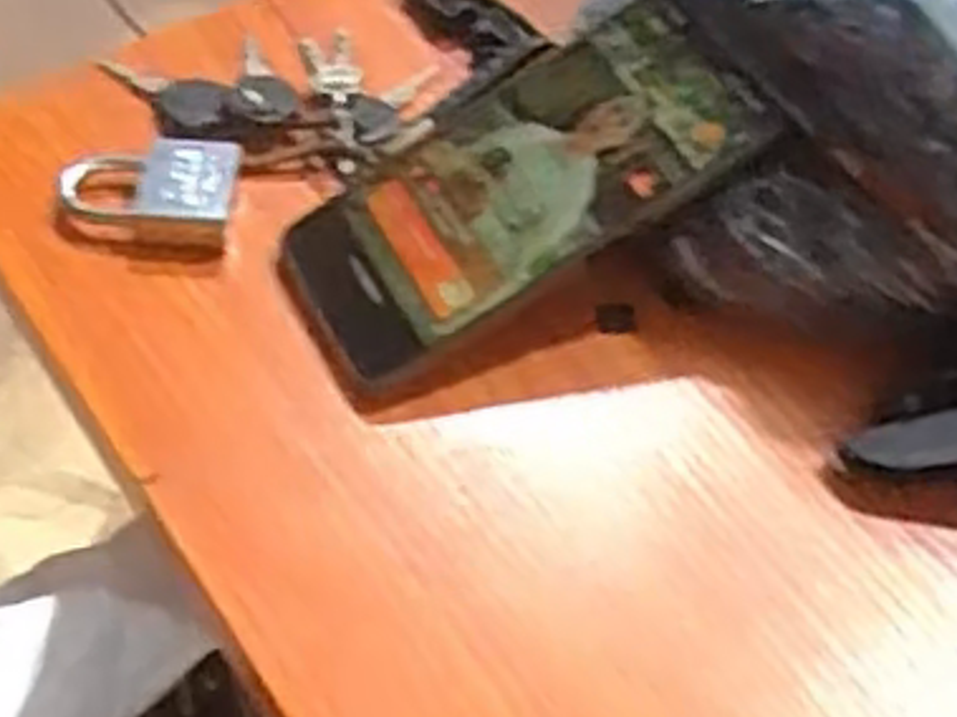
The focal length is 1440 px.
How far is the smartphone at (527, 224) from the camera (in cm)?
48.6
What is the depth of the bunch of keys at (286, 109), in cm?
54.7
